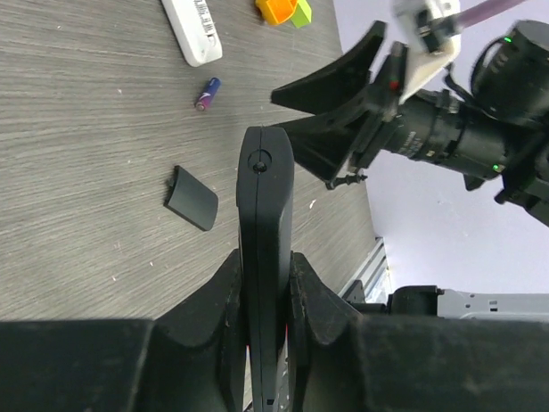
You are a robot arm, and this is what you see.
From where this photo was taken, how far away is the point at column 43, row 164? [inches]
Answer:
Approx. 9.0 in
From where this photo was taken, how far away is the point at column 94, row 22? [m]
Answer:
Approx. 0.271 m
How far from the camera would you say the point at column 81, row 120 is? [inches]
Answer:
Approx. 10.0 in
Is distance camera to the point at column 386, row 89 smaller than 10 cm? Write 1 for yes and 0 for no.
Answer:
0
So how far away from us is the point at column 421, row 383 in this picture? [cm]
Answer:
Approx. 3.1 cm
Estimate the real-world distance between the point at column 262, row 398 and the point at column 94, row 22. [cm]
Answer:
Approx. 27.4 cm
